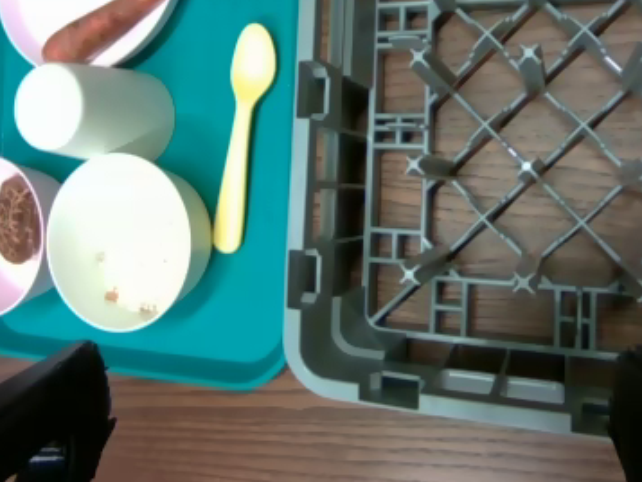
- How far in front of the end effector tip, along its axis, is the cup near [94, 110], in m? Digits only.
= 0.274
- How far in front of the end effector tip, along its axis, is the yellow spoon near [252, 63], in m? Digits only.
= 0.325
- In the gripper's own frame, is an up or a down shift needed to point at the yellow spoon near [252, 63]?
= down
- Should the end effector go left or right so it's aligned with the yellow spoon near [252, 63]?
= left
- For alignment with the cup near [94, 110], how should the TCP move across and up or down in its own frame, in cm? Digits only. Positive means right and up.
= [-16.8, -5.2]
